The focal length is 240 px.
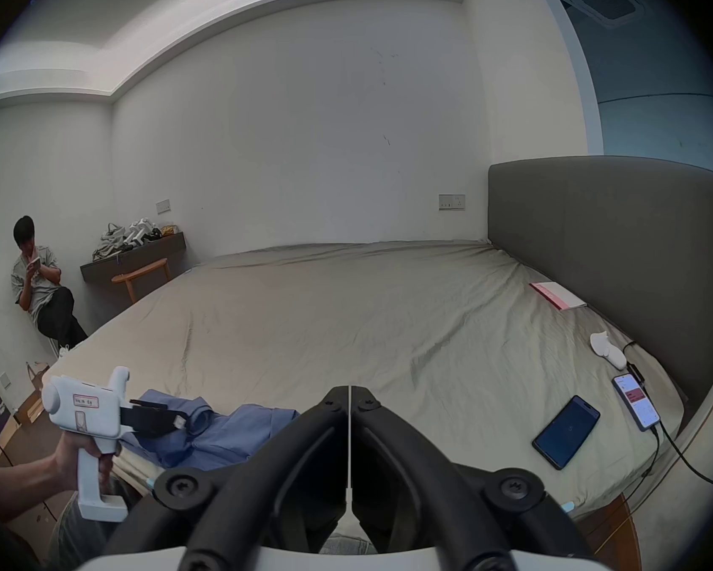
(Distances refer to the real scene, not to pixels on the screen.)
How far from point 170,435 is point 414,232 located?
150.7cm

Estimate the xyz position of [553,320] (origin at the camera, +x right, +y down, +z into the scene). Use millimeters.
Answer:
(574, 101, 544)

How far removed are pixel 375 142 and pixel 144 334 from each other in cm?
150.4

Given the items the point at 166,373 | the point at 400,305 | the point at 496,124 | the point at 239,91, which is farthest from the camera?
the point at 239,91

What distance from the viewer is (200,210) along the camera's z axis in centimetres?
149.2

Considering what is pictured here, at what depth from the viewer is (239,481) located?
0.142 feet

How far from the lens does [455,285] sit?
0.83 metres

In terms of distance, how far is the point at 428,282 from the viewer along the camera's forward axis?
34.26 inches

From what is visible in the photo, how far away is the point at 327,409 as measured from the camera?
85 mm

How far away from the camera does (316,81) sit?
3.724 ft

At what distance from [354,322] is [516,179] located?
1.06m

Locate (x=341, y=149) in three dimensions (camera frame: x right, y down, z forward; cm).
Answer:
(-8.6, -82.6, 131.0)

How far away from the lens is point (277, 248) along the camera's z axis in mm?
1524

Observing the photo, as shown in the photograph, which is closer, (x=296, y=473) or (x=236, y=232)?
(x=296, y=473)

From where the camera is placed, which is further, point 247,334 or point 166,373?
point 247,334

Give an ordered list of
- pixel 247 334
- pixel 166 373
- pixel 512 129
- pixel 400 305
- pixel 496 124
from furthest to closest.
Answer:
pixel 496 124 > pixel 512 129 > pixel 400 305 > pixel 247 334 > pixel 166 373

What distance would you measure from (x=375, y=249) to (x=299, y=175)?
2.211 ft

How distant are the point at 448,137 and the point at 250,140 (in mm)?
1263

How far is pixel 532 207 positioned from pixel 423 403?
1.00 m

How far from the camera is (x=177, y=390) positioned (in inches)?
15.98

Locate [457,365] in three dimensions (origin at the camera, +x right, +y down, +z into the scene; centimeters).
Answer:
(21.3, 16.7, 45.8)

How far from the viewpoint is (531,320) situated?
0.56 meters

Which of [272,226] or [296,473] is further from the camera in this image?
[272,226]
